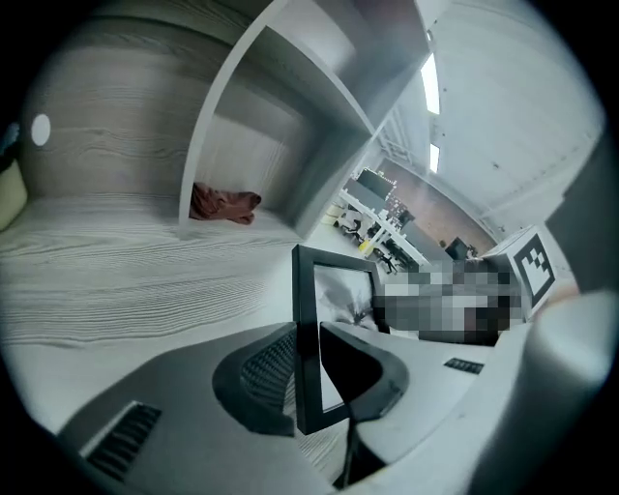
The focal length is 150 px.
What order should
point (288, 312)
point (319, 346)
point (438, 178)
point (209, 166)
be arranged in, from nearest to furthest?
point (319, 346) → point (288, 312) → point (209, 166) → point (438, 178)

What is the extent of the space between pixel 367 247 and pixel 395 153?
3.93 meters

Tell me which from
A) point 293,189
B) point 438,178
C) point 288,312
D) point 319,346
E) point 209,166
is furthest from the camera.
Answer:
point 438,178

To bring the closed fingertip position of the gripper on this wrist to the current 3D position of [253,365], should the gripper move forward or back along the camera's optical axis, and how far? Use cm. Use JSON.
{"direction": "back", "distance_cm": 5.6}

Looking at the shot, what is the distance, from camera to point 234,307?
0.15m

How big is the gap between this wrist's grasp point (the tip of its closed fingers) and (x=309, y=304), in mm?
11

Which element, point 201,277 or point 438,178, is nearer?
point 201,277

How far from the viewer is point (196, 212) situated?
20.1cm

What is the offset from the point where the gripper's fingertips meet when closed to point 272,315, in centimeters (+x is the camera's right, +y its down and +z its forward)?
(-5.2, 3.0, 5.4)

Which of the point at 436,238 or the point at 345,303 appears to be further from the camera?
the point at 436,238

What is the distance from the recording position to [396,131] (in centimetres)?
279.6

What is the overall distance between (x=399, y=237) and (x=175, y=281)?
2.25m

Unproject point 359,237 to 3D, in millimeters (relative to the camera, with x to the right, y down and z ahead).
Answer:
(1071, -211, 2993)

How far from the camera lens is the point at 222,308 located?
13.8 centimetres

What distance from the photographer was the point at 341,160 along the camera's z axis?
0.28 meters

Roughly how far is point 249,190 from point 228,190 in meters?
0.05

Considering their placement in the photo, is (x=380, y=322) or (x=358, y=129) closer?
(x=380, y=322)

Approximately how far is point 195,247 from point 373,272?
0.763 feet

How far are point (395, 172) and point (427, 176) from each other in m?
1.05

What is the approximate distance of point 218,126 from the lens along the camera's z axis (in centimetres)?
18.2

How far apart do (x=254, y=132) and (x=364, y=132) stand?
0.21 m

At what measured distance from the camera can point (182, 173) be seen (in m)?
0.20

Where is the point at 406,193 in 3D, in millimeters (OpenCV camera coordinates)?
(3170, -1736, 4052)

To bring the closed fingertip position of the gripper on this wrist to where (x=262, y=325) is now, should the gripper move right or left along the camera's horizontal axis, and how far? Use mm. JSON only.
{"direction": "left", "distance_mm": 60}

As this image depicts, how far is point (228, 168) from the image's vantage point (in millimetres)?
250

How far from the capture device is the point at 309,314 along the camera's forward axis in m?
0.11

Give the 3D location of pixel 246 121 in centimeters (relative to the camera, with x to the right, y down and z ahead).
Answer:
(-11.4, -23.0, 20.4)
